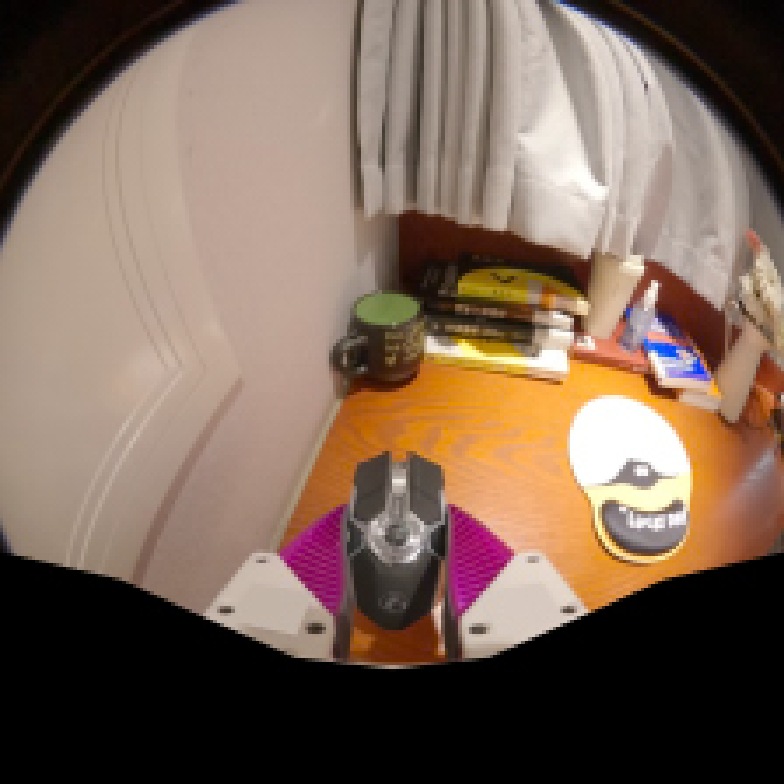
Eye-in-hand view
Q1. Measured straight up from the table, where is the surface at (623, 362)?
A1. Around 1.8 cm.

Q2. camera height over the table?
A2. Around 28.8 cm.

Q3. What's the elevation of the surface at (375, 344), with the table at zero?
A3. Around 7.6 cm.

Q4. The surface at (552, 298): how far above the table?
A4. Around 9.2 cm.

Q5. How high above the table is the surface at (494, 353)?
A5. Around 2.4 cm.

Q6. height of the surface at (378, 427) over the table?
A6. Around 0.0 cm.

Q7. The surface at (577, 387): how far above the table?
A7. Around 0.0 cm.

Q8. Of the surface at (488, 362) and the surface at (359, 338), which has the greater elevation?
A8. The surface at (359, 338).

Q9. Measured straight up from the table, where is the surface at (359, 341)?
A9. Around 8.2 cm.

